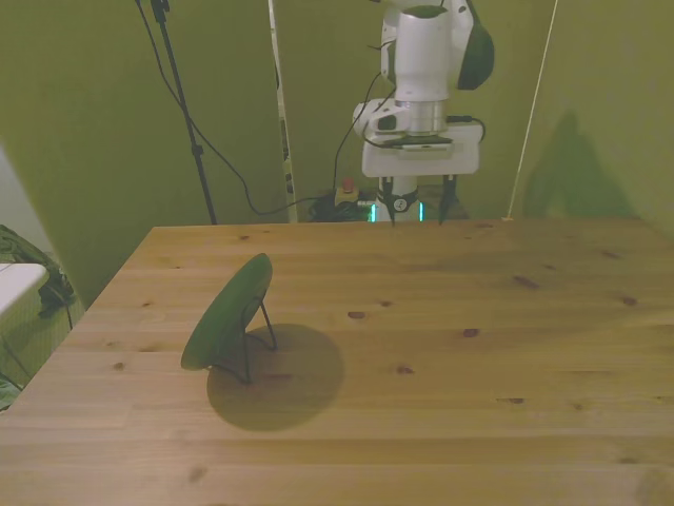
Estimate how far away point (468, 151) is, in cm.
68.6
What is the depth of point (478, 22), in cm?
70.5
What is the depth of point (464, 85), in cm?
71.0
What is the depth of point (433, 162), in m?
0.70
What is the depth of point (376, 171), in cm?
71.0
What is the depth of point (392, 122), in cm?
65.6
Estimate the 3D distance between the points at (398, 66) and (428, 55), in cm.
5.0
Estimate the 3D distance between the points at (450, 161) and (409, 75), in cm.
15.9
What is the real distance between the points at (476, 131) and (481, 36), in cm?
15.0
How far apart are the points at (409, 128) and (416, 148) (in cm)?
4.8
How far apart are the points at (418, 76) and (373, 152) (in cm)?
13.6
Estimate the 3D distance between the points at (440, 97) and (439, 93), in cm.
0.6
